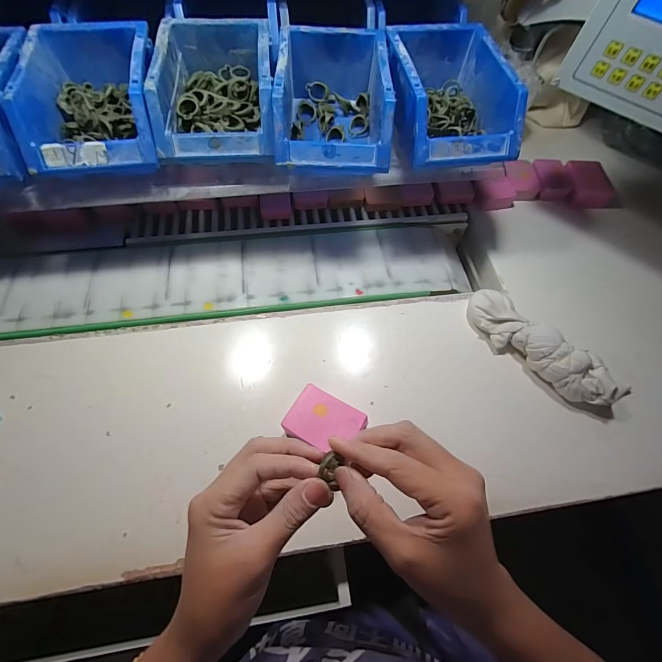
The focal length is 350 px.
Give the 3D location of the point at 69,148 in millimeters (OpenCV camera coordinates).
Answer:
(-260, -181, 349)

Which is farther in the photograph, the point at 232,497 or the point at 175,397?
the point at 175,397

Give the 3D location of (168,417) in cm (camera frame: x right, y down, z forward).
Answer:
(-17.5, 9.3, 37.8)

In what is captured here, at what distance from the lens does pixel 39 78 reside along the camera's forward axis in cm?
36.5

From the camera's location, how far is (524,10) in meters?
0.523

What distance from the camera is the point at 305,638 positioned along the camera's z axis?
0.302 m

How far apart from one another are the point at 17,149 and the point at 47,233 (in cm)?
16.7

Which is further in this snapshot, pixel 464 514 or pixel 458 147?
pixel 458 147

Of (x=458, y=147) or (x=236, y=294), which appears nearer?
(x=458, y=147)

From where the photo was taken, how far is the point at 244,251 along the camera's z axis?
477 mm

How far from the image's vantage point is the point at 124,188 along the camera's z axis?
389 millimetres

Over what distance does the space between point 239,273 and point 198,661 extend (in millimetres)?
374

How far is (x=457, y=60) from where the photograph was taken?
1.501 feet

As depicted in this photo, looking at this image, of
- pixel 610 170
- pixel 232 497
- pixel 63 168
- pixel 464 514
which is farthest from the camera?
pixel 610 170

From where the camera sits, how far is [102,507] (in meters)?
0.339

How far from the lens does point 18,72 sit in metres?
0.342

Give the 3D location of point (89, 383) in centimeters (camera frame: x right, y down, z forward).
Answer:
(-26.9, 5.8, 39.0)

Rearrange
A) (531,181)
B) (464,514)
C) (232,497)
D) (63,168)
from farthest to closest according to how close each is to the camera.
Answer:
(531,181), (63,168), (232,497), (464,514)

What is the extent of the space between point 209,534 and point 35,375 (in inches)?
12.82

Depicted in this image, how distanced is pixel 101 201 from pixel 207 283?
14.0cm

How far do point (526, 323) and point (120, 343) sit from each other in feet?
1.583

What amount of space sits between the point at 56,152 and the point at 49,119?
5.8 cm

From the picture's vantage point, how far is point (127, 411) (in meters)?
0.380
